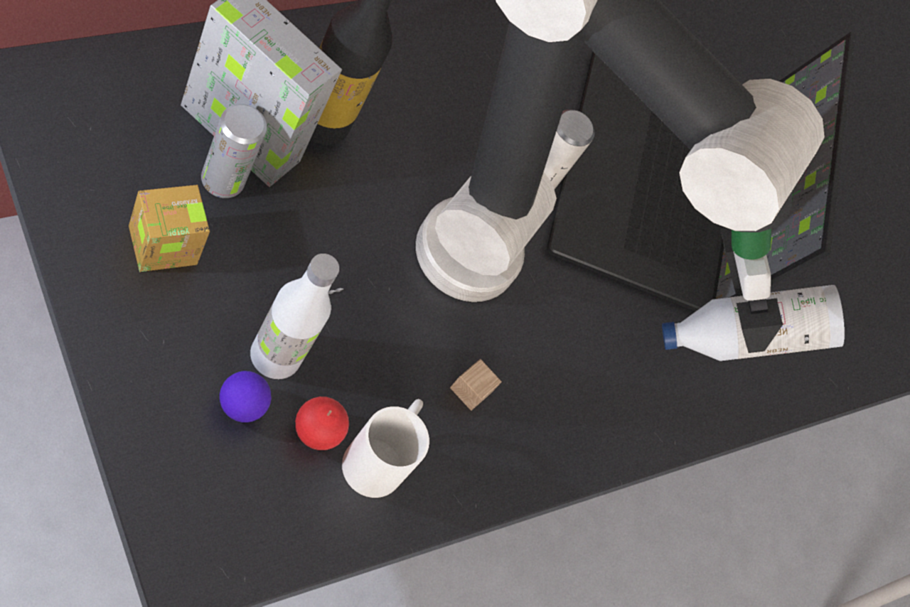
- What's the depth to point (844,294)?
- approx. 6.5 feet
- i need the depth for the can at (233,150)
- approx. 5.4 feet
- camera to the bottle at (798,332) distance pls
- approx. 5.2 feet
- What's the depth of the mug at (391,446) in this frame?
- approx. 5.5 feet
